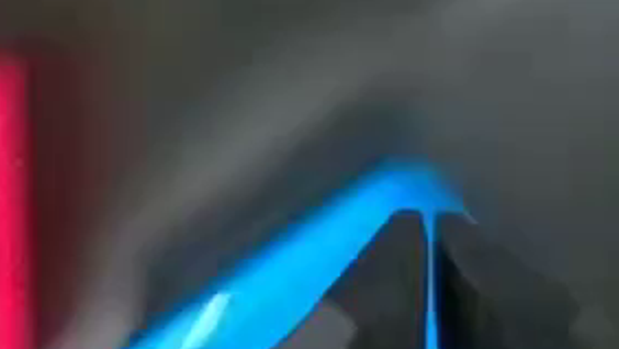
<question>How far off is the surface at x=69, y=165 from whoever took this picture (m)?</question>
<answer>It's about 0.307 metres away.</answer>
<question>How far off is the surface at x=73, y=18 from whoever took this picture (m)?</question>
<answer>It's about 0.278 metres away.</answer>
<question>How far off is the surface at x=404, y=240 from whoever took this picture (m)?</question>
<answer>It's about 0.094 metres away.</answer>
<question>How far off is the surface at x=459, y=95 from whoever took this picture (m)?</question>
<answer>It's about 0.281 metres away.</answer>
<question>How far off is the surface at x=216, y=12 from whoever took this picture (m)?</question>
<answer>It's about 0.272 metres away.</answer>
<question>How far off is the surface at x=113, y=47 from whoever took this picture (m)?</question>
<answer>It's about 0.282 metres away.</answer>
